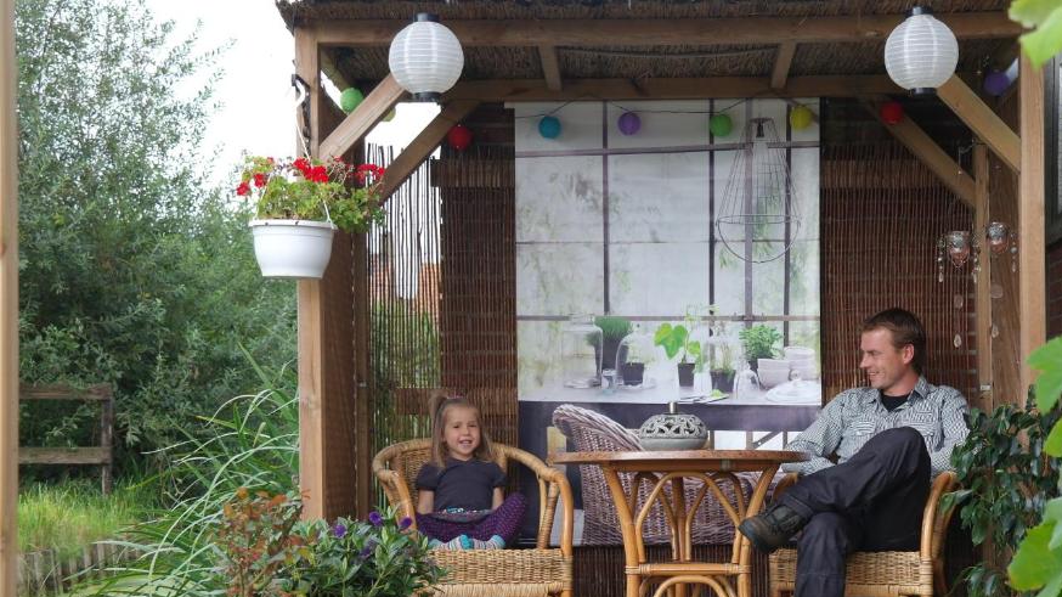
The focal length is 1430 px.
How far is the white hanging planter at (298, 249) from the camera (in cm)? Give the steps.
Edge pixels: (253, 249), (332, 249)
Actual size ~ 24.0 cm
Size in pixels = 332 - 253 = 79 px
Depth = focal length * actual size / size in pixels = 1430 * 24.0 / 79 = 434.4 cm
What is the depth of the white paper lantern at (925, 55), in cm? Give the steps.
Edge pixels: (917, 7), (917, 93)
Actual size ~ 26.1 cm
Size in pixels = 93 - 7 = 86 px
Depth = focal length * actual size / size in pixels = 1430 * 26.1 / 86 = 434.0 cm
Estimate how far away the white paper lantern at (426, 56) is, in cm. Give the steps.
Edge pixels: (398, 31), (454, 86)
Actual size ~ 23.7 cm
Size in pixels = sqrt((454 - 398)**2 + (86 - 31)**2) = 78 px
Depth = focal length * actual size / size in pixels = 1430 * 23.7 / 78 = 434.5 cm
